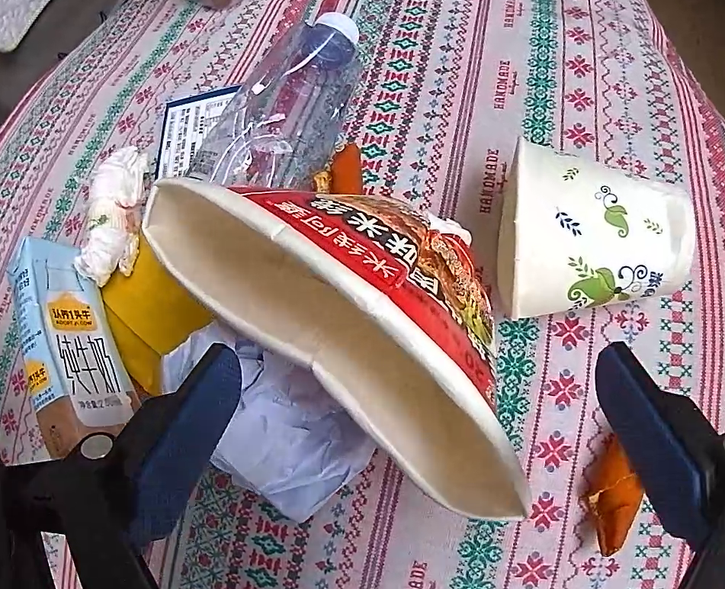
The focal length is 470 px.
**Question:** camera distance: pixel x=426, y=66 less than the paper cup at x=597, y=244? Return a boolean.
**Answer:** False

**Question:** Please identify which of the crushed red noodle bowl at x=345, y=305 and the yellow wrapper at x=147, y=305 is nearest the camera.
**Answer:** The crushed red noodle bowl

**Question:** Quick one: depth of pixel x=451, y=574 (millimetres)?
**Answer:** 183 millimetres

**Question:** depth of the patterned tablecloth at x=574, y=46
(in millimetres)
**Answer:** 258 millimetres

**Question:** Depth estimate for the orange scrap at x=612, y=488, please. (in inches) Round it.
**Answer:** 7 inches

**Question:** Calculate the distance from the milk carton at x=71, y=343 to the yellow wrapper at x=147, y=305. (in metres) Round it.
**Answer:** 0.05 metres

